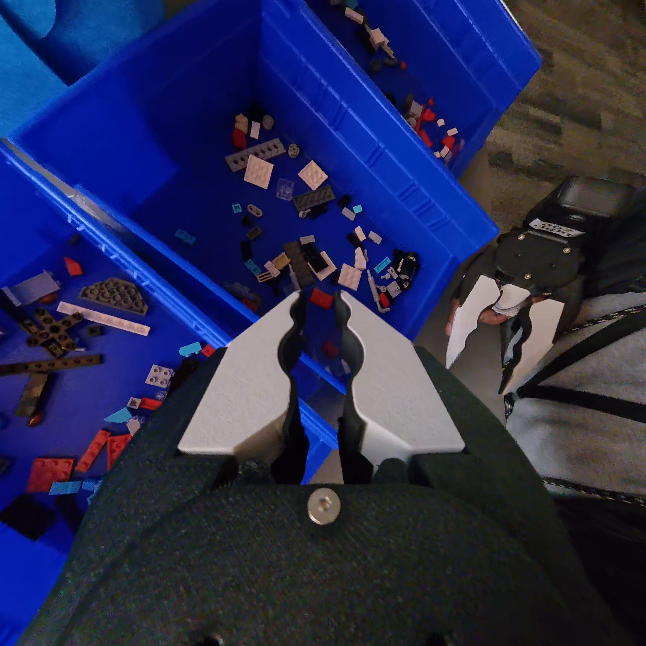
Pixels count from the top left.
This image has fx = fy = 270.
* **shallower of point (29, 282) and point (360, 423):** Point (360, 423).
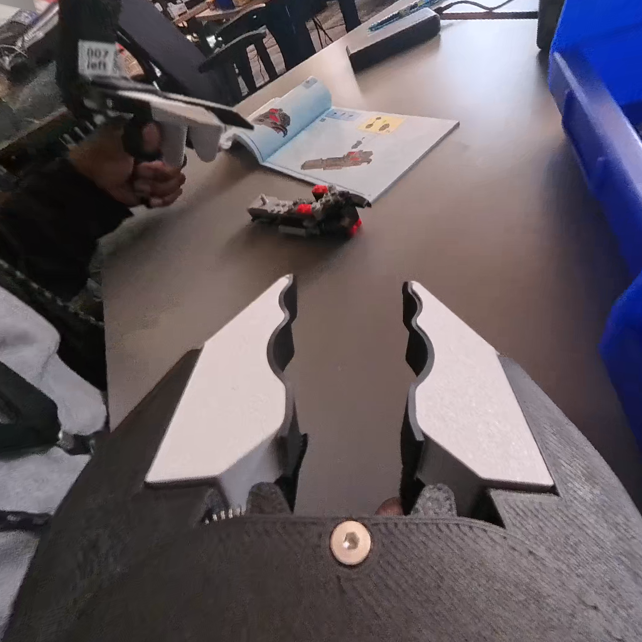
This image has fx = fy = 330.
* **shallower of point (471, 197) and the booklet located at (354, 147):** Point (471, 197).
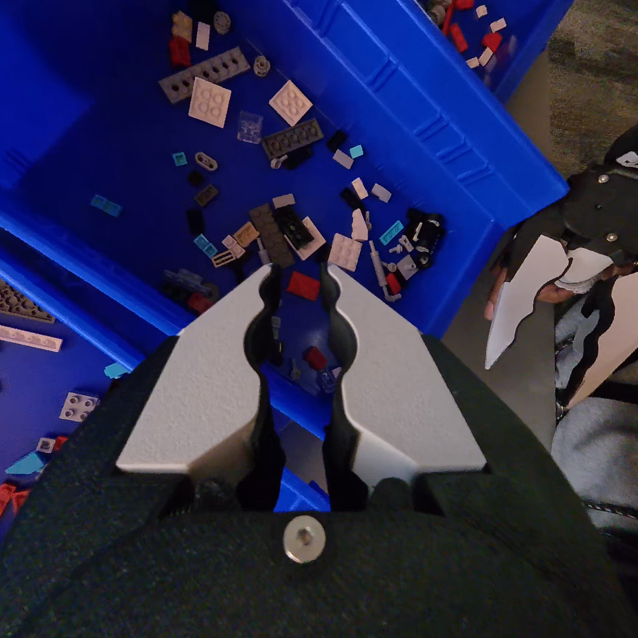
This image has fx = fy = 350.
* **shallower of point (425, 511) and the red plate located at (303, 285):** Point (425, 511).
